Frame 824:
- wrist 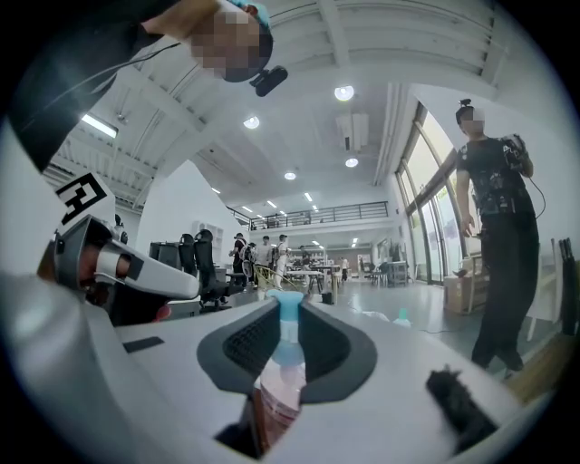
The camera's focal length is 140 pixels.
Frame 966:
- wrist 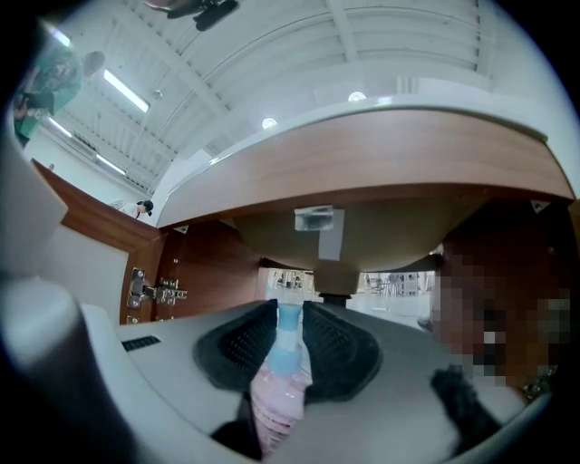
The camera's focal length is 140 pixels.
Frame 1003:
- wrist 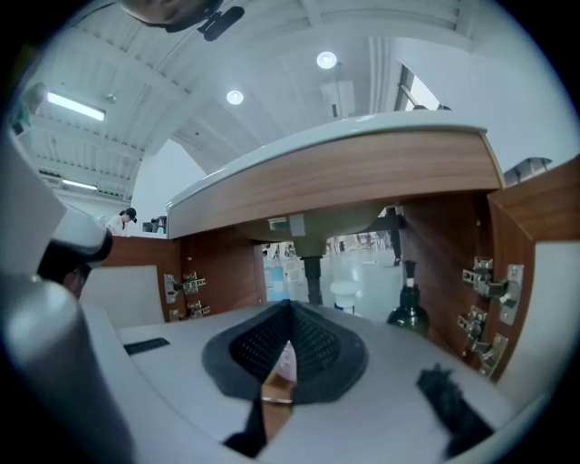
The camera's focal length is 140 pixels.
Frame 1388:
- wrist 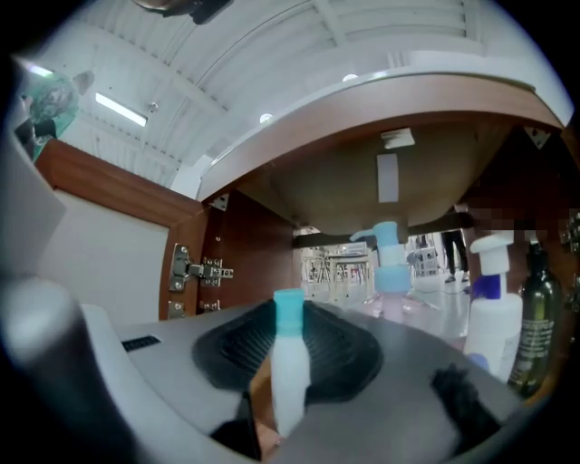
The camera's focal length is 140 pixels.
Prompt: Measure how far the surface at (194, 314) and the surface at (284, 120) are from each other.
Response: 0.28 m

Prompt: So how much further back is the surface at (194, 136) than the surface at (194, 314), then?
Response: 1.80 m

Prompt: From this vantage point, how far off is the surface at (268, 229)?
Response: 0.36 m

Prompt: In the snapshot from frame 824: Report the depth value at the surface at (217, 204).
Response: 4.30 m

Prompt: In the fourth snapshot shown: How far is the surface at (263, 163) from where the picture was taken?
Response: 0.12 m

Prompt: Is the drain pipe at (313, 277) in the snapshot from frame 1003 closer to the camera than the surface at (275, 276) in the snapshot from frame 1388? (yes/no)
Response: yes

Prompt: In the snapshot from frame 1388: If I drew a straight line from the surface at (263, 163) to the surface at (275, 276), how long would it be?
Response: 0.30 m

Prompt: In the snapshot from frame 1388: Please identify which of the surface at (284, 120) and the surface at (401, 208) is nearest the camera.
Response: the surface at (284, 120)

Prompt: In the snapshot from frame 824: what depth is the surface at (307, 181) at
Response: 6.82 m

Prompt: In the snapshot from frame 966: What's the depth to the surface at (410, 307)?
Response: 1.46 m

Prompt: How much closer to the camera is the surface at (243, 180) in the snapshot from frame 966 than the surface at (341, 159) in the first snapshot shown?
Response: 5.34 m

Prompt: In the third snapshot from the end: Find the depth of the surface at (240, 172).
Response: 0.10 m

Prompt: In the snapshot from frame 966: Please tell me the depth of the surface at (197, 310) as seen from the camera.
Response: 0.24 m

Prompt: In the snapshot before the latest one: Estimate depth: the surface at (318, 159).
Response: 0.13 m

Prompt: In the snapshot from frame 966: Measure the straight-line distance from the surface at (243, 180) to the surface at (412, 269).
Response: 0.43 m

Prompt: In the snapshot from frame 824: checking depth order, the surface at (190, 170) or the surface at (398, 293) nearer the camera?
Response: the surface at (398, 293)

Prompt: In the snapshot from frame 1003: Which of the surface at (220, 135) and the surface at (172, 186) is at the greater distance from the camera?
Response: the surface at (220, 135)

